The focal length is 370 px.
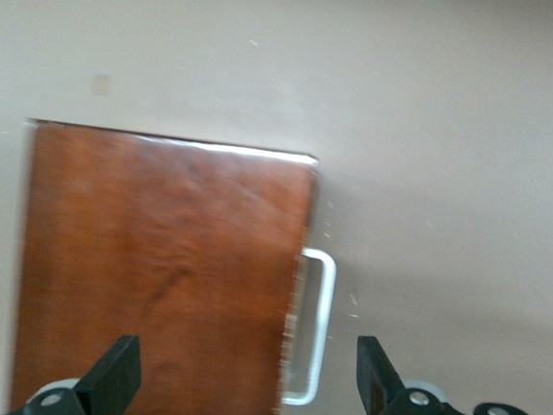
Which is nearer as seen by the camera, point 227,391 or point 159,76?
point 227,391

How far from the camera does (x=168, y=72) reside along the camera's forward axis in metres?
0.524

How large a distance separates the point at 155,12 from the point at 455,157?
18.40 inches

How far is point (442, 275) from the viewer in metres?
0.521

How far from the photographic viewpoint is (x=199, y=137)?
20.86 inches

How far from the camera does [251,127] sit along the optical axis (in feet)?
1.715

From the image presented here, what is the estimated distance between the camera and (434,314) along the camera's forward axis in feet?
1.726

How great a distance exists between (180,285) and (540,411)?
0.546 metres

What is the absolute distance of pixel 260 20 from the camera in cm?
51.1

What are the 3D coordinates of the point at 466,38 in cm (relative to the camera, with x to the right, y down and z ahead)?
(25.7, -22.8, 49.6)

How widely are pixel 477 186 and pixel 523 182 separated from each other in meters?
0.062

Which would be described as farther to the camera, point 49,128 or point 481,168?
point 481,168

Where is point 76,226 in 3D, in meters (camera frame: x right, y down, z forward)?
(-0.181, 0.017, 0.331)

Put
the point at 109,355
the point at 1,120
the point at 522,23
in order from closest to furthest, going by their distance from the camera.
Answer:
the point at 109,355, the point at 522,23, the point at 1,120

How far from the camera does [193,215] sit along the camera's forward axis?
32.3cm

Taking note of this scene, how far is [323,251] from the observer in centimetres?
52.9

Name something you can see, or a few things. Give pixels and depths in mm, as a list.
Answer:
- handle (318, 324): 536 mm

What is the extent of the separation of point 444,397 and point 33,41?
794 mm
